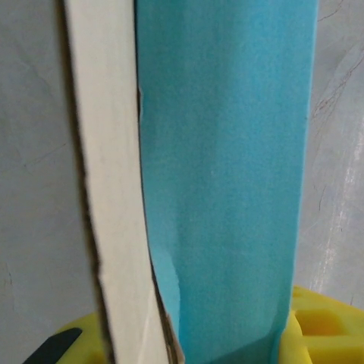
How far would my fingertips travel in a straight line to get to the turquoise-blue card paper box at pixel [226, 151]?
6.0 centimeters

